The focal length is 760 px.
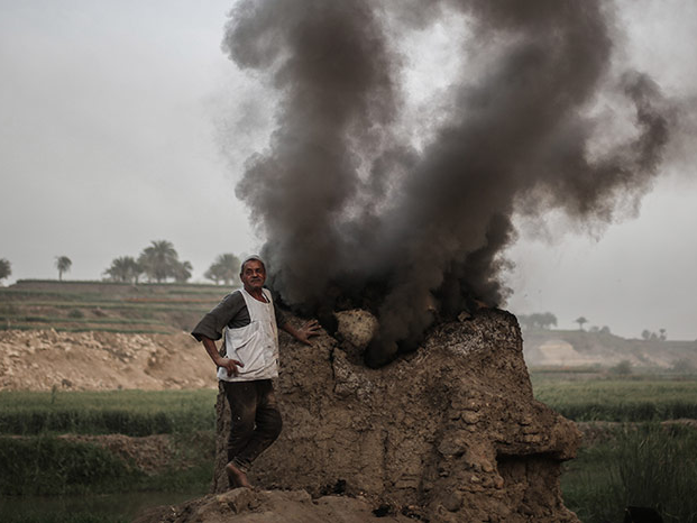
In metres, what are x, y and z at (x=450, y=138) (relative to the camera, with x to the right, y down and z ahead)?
(0.88, -1.06, 6.52)

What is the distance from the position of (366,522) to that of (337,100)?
138 inches

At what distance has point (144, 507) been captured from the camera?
13.5 m

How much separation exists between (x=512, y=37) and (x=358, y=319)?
282 cm

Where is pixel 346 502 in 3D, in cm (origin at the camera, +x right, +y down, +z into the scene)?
(-1, 164, 518)

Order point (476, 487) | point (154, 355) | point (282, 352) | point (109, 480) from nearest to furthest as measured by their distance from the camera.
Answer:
point (476, 487), point (282, 352), point (109, 480), point (154, 355)

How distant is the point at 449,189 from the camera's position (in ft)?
21.0

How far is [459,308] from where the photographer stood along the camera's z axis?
6541 mm

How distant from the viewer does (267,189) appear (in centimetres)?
662

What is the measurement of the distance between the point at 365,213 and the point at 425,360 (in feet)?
4.75

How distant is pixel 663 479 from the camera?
958 cm

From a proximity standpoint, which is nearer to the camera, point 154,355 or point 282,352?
point 282,352

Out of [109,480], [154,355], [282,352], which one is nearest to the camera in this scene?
[282,352]

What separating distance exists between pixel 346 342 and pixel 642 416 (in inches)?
824

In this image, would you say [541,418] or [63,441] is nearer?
[541,418]

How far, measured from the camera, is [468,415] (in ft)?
18.1

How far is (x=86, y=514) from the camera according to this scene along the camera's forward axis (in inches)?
471

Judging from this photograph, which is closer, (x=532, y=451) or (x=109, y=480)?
(x=532, y=451)

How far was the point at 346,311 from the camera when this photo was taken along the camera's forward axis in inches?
253

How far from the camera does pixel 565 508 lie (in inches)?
236

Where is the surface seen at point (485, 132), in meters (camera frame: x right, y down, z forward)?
(1.16, -1.09, 6.42)

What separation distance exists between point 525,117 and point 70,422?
17.0m

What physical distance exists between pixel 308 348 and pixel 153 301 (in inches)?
2439
